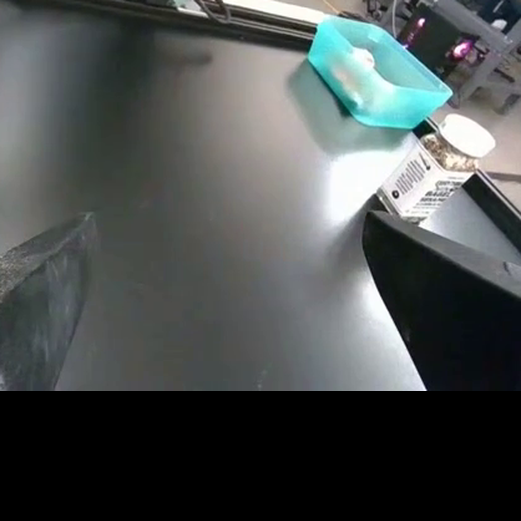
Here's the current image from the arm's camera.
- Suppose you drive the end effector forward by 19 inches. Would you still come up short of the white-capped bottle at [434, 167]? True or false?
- false
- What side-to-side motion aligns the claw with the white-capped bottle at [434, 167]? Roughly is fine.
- 8 inches to the right
